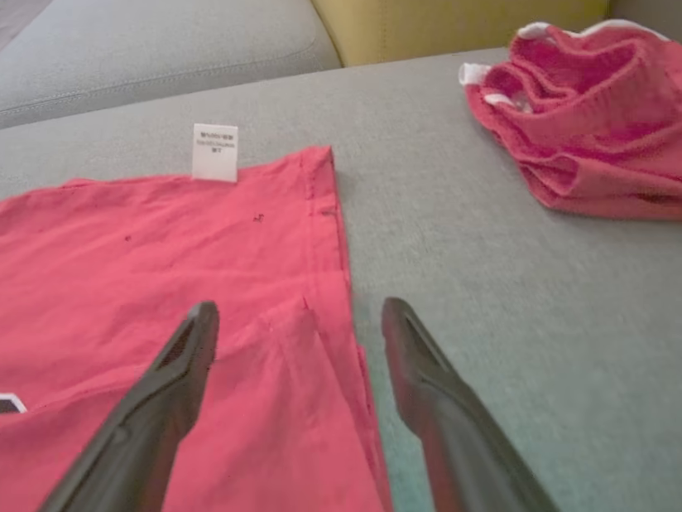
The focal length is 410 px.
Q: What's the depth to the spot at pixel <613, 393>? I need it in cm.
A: Roughly 16.3 centimeters.
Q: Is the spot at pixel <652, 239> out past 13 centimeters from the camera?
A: Yes.
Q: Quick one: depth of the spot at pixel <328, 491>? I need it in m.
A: It's roughly 0.132 meters from the lens.
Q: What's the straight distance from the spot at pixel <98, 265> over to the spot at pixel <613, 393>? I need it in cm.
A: My estimate is 24.0 centimeters.
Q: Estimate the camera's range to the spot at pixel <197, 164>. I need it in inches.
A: Depth: 9.3 inches.
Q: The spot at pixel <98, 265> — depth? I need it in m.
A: The spot at pixel <98, 265> sits about 0.202 meters away.
